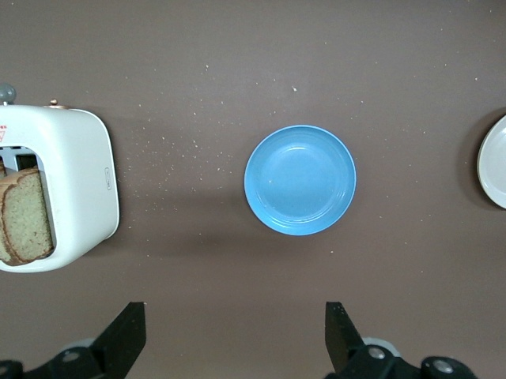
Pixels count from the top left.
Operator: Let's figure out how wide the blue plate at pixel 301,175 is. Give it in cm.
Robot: 19.7 cm wide.
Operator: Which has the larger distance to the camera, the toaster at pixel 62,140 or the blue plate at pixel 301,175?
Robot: The farther one is the blue plate.
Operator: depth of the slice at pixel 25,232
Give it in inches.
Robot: Estimated at 14.3 in.
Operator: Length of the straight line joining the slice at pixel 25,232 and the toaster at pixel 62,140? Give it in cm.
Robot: Around 12.2 cm, point to point.
